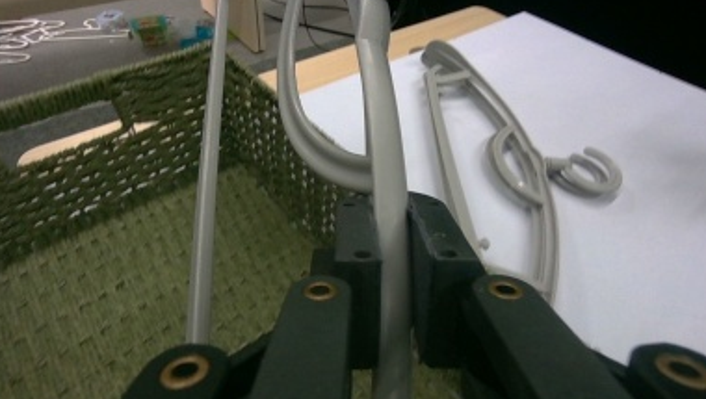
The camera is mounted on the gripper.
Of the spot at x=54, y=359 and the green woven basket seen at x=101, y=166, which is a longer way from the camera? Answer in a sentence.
As for the spot at x=54, y=359 and the green woven basket seen at x=101, y=166, the farther away is the green woven basket seen at x=101, y=166.

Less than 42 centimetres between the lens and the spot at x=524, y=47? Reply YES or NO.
NO.

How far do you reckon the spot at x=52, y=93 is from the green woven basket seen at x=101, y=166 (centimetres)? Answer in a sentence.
The distance from the spot at x=52, y=93 to the green woven basket seen at x=101, y=166 is 7.0 centimetres.

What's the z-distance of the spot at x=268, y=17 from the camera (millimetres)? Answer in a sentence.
From where the picture was taken, the spot at x=268, y=17 is about 2047 millimetres away.

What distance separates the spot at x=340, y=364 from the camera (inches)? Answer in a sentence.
The depth of the spot at x=340, y=364 is 2.1 inches.

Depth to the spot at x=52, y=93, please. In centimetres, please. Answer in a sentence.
From the viewpoint of this photo, the spot at x=52, y=93 is 27.1 centimetres away.

